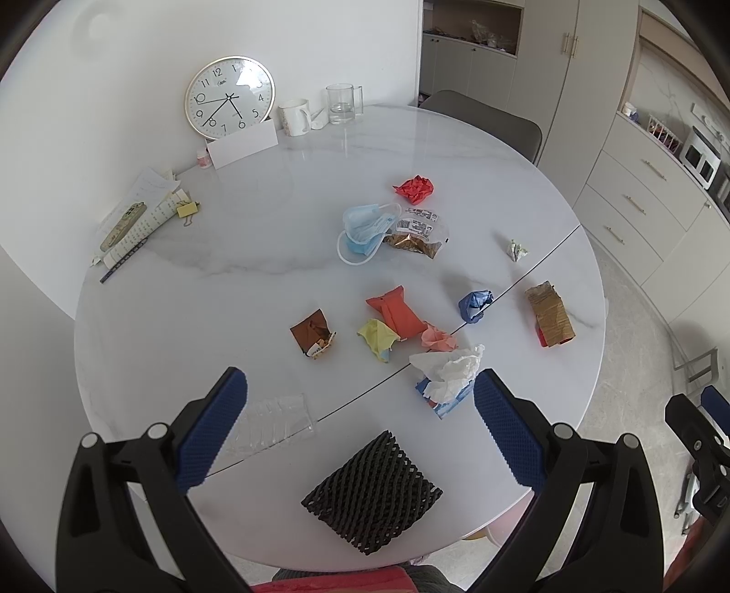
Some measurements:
Operator: Answer this for the image: the round white marble table @ 256,274 closer to the camera than the mug @ 294,117?
(A) No
(B) Yes
Robot: (B) Yes
Operator: How far does the camera sit from the wall clock @ 229,97?
(A) 558 mm
(B) 4662 mm
(C) 1133 mm
(D) 2298 mm
Robot: (A) 558 mm
Operator: Compute the depth of the orange packet @ 395,313 in camera coordinates.
(A) 682 mm
(B) 367 mm
Robot: (B) 367 mm
Operator: which is nearer, the pencil @ 124,260 or the blue pack @ 454,403
(A) the pencil
(B) the blue pack
Robot: (B) the blue pack
Operator: Quick one: depth of the red paper ball @ 414,188?
(A) 786 mm
(B) 1231 mm
(C) 502 mm
(D) 321 mm
Robot: (C) 502 mm
Operator: please estimate depth for the blue face mask @ 365,226
(A) 4860 mm
(B) 2209 mm
(C) 1004 mm
(D) 457 mm
Robot: (D) 457 mm
Operator: Determine whether the point at 266,319 is located at a distance greater than 200 mm from the camera.
(A) Yes
(B) No
Robot: (A) Yes
